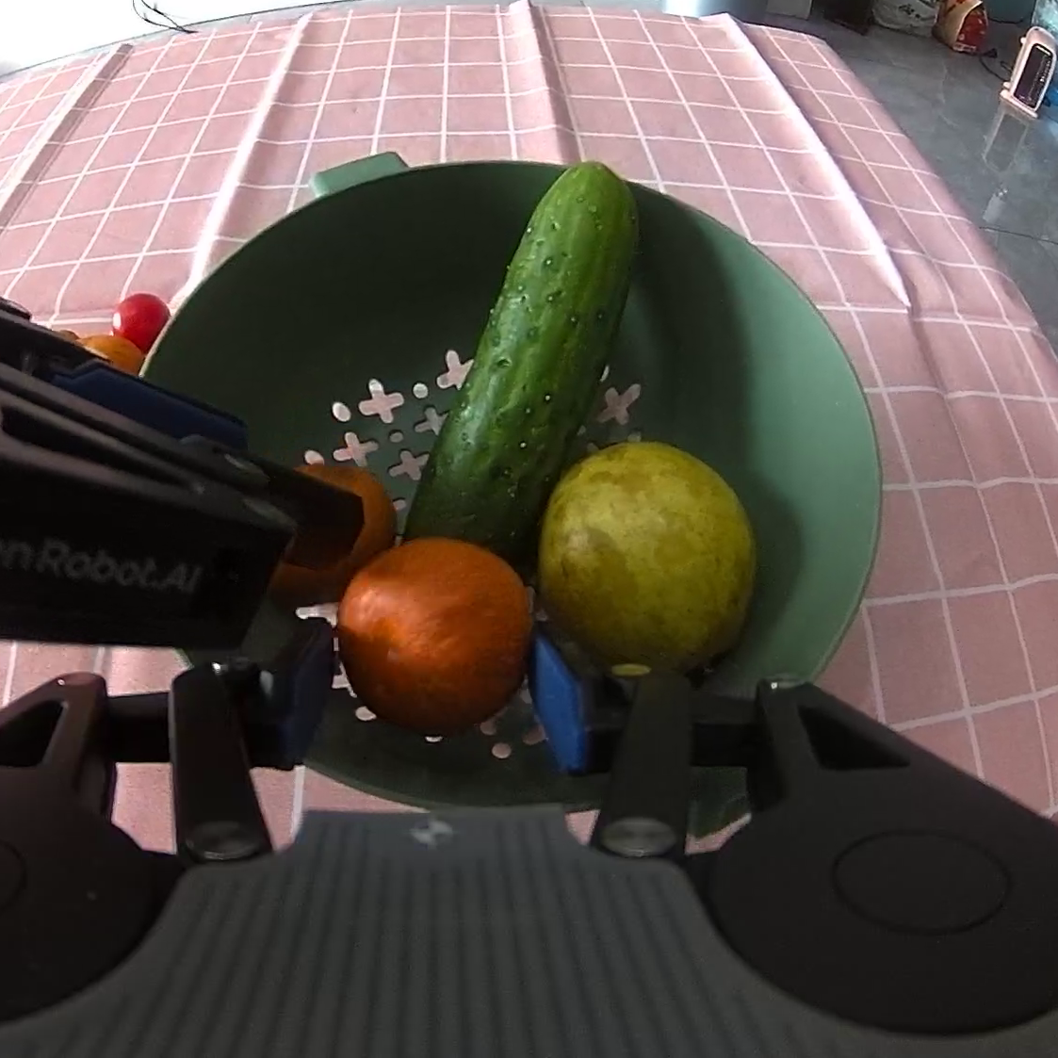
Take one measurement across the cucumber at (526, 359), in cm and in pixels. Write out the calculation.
Real span ≈ 3.7 cm
Endpoints: (479, 341), (597, 387)
Span in pixels = √((597 − 479)² + (387 − 341)²) = 127 px
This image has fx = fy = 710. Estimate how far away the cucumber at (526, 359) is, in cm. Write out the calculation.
Depth = focal length × real span ÷ span in pixels = 710 × 3.7 ÷ 127 = 20.7 cm
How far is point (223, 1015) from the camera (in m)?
0.035
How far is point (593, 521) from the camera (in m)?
0.178
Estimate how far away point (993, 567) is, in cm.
21.3
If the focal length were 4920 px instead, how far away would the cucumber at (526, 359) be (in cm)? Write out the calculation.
Depth = focal length × real span ÷ span in pixels = 4920 × 3.7 ÷ 127 = 143.3 cm
